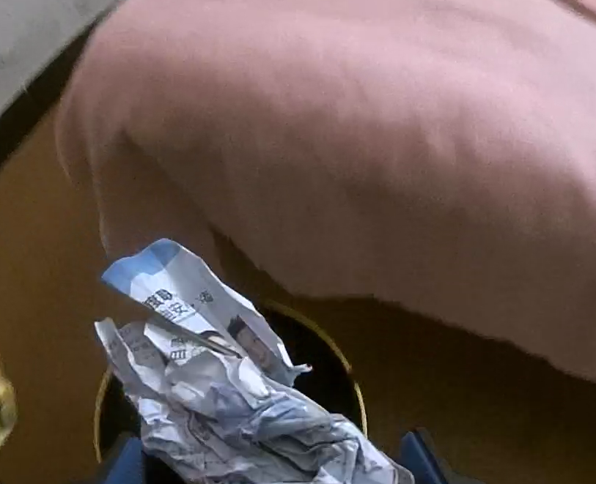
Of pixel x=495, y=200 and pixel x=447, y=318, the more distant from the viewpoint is pixel x=447, y=318.
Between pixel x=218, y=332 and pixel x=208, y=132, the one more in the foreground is pixel x=218, y=332.
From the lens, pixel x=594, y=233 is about 23.6 centimetres away.
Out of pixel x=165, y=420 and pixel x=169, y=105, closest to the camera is pixel x=165, y=420.
